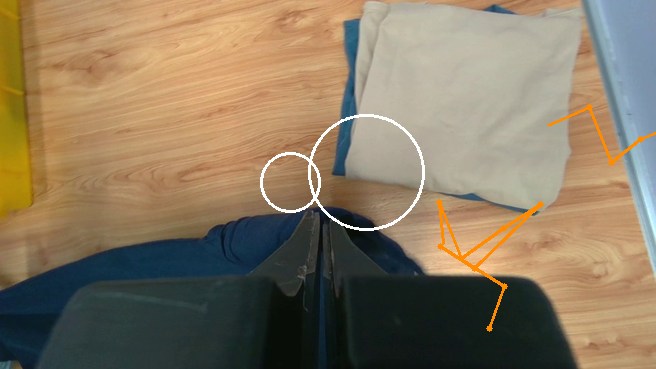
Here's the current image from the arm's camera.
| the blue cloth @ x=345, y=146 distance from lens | 40.5 centimetres |
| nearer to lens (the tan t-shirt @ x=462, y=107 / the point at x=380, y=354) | The point at x=380, y=354 |
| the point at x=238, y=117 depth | 45.5 centimetres |
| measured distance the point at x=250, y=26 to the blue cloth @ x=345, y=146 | 22.6 centimetres |
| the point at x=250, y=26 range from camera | 46.5 centimetres |
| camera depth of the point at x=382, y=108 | 36.9 centimetres |
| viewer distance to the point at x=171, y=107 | 47.2 centimetres |
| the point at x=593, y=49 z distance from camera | 39.5 centimetres |
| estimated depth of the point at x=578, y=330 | 37.0 centimetres |
